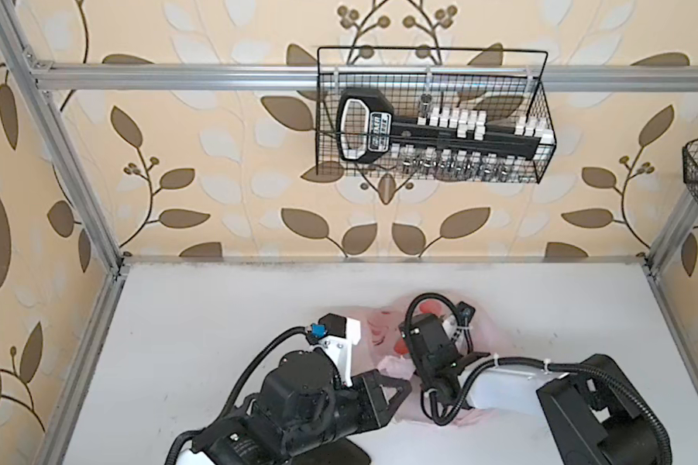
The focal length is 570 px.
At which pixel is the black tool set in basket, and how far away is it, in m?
(369, 129), 0.860 m
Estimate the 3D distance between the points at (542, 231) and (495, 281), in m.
0.148
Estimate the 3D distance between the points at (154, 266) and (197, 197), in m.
0.195
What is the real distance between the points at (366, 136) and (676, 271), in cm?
76.8
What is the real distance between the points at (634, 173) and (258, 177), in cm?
72.7
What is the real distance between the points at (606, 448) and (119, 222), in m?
1.032
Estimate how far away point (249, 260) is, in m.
1.254
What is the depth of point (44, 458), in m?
1.002
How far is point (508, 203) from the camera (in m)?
1.155
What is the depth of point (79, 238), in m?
1.159
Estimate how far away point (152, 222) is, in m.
1.201
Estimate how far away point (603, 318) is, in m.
1.133
